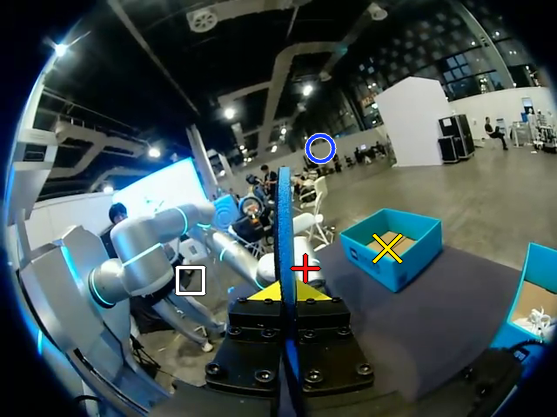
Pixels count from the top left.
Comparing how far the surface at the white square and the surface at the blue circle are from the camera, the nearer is the surface at the white square.
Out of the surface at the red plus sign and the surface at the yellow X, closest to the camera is the surface at the red plus sign.
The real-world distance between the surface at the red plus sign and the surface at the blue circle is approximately 22 feet.
